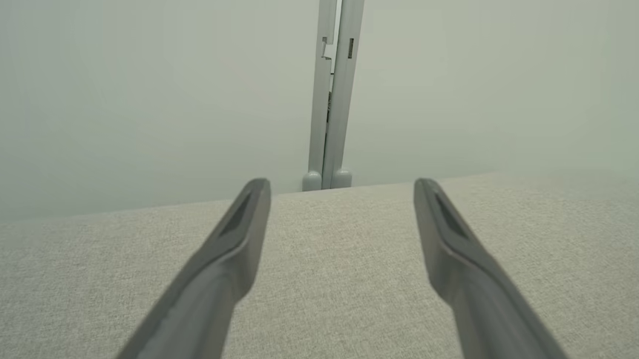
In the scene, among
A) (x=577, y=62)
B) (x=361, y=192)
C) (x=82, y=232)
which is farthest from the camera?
(x=577, y=62)

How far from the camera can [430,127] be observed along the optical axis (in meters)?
0.763

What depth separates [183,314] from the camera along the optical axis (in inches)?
2.60

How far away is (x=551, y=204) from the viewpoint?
1.428ft

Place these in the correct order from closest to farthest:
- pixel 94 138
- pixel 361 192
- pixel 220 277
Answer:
pixel 220 277
pixel 361 192
pixel 94 138

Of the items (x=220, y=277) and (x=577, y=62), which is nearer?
(x=220, y=277)

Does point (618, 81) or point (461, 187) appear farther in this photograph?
point (618, 81)

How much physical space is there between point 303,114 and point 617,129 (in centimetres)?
87.1

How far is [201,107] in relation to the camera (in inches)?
23.86

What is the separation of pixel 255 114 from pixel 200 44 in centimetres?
14.4

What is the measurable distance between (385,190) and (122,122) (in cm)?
43.6

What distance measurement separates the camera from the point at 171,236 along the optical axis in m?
0.326

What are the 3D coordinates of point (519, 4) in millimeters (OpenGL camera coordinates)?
(391, 343, -678)

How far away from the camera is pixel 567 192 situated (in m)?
0.474

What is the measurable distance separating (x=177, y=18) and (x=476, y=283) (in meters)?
0.583

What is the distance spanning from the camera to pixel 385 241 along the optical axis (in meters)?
0.338

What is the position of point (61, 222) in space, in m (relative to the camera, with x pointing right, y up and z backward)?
(-0.242, -0.040, -0.337)

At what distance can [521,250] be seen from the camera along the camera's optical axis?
13.43 inches

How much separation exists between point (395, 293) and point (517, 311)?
22.4 cm

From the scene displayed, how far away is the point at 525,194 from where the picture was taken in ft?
1.491

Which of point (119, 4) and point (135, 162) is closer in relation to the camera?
point (119, 4)

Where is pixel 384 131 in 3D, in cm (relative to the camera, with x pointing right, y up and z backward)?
(13.5, 9.9, -73.7)

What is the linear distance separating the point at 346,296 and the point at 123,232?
0.207 meters
